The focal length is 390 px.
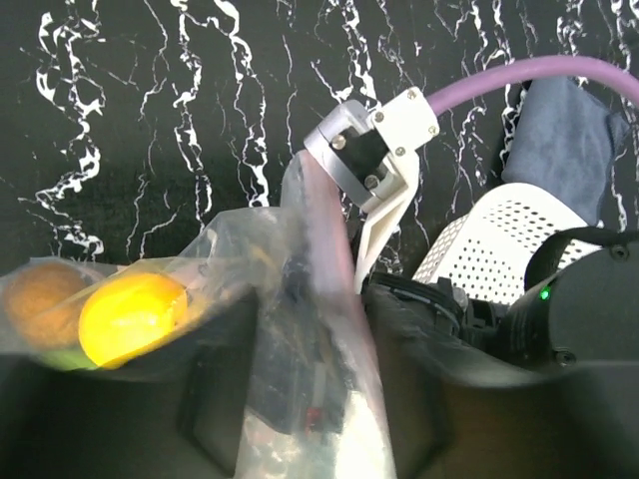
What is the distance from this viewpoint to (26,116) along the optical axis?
0.33 metres

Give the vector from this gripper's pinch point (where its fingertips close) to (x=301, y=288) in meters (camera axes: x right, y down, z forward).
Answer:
(-0.006, 0.000, 0.013)

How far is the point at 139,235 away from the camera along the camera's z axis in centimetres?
34.9

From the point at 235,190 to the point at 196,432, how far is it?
32.0cm

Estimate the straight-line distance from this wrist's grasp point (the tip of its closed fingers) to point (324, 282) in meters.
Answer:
0.007

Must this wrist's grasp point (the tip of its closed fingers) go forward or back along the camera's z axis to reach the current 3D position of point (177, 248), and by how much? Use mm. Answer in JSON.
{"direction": "forward", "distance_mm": 208}

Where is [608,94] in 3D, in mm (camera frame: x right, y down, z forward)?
(406, -210, 544)

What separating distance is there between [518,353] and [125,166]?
1.133 ft

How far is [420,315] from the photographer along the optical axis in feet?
0.56

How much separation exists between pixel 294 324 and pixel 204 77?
0.30 meters

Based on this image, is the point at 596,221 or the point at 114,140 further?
the point at 596,221

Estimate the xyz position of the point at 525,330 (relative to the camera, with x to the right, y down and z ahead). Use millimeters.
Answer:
(64, 28, 122)

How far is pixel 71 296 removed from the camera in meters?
0.29

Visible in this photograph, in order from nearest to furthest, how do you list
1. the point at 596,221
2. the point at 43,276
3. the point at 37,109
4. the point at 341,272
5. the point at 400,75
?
1. the point at 341,272
2. the point at 43,276
3. the point at 37,109
4. the point at 400,75
5. the point at 596,221

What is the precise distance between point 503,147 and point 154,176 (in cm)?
40.5

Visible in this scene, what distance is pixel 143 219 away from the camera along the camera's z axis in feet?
1.15

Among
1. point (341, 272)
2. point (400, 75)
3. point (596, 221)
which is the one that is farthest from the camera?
point (596, 221)

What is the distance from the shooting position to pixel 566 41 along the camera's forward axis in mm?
528

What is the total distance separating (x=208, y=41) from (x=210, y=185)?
0.14m

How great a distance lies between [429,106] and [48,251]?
336mm

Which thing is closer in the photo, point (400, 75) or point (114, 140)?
point (114, 140)

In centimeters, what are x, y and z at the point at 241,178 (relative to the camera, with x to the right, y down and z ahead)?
(-7.8, -6.4, 38.1)

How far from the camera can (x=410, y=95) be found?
131 mm

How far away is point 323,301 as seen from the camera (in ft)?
0.49

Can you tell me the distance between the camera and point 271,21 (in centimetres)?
40.2

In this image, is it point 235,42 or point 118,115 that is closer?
point 118,115

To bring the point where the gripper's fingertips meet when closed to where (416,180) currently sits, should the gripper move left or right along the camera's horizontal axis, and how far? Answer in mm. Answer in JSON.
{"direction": "right", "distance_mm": 38}
